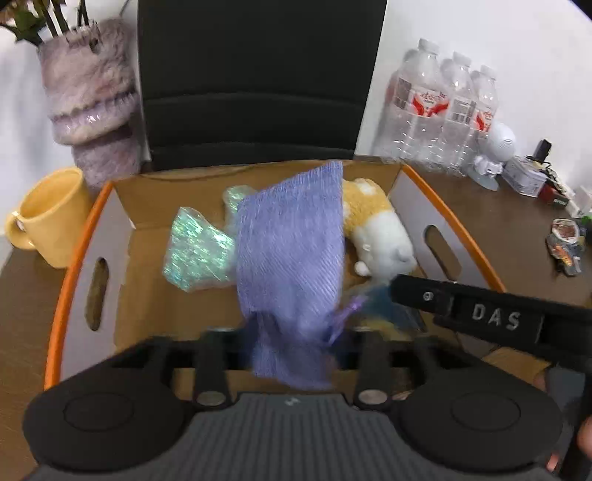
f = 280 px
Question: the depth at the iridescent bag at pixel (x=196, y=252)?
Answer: Around 23.2 cm

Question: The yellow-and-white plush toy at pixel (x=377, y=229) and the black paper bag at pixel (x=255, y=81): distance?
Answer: Around 19.5 cm

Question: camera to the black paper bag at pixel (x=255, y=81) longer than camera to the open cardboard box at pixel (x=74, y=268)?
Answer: Yep

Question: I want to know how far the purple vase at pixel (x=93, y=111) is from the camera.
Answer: Around 22.9 cm

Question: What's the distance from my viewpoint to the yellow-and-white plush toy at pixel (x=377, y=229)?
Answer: Around 24.8 cm

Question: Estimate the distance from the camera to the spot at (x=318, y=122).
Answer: Around 29.1 cm

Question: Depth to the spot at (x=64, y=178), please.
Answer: Around 23.3 cm

